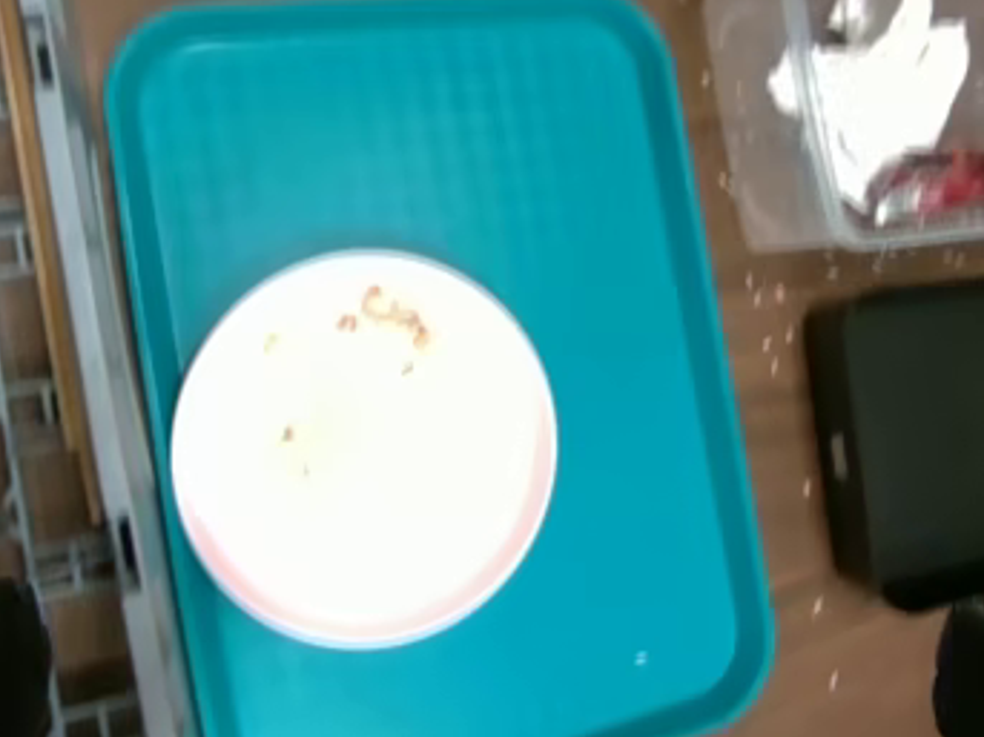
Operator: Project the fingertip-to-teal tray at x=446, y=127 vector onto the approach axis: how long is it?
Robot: Around 16.5 inches.
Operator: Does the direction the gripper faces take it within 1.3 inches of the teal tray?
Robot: No.
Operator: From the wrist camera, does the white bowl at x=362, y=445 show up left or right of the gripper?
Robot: Left.
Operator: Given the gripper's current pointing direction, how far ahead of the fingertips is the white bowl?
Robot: Around 12.2 inches.
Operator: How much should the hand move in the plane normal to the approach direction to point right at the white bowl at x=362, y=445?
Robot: 2.6 inches to the left, 7.7 inches down.
